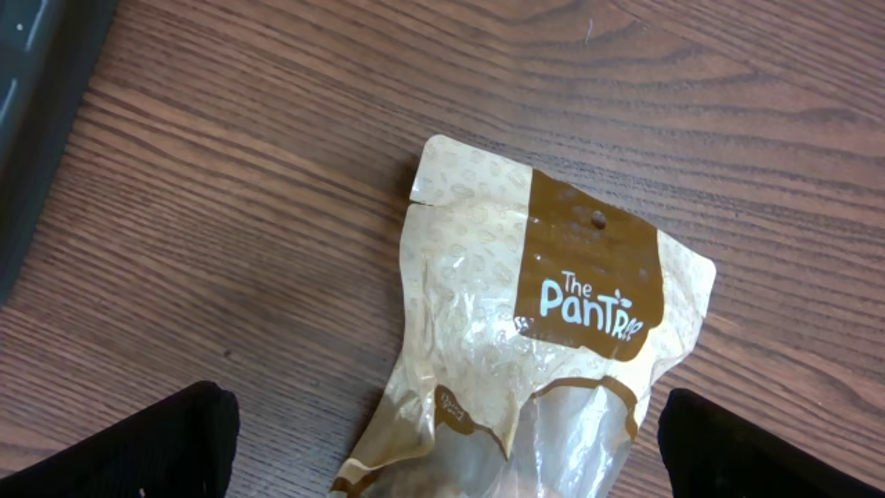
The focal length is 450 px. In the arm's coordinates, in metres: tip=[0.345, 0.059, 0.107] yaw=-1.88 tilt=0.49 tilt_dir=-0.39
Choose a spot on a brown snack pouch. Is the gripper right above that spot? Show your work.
Brown snack pouch: pixel (557, 292)
Going straight down, the gripper lands at: (432, 350)
Error right in the picture ≈ 0.043 m
Error up in the picture ≈ 0.022 m
Picture right, in the arm's axes = (cos(yaw), sin(yaw)) = (cos(-1.88), sin(-1.88)) = (-0.304, -0.953)
Picture up, in the arm's axes = (-sin(yaw), cos(yaw)) = (0.953, -0.304)
Move = error right × picture right + error up × picture up = 0.043 × (-0.304, -0.953) + 0.022 × (0.953, -0.304) = (0.008, -0.048) m
Target = tip + move = (0.345, 0.059) + (0.008, -0.048) = (0.353, 0.011) m
Distance to move = √(0.008² + (-0.048)²) = 0.049 m
Lined up (within 0.02 m)? 0.049 ≥ 0.02, so no
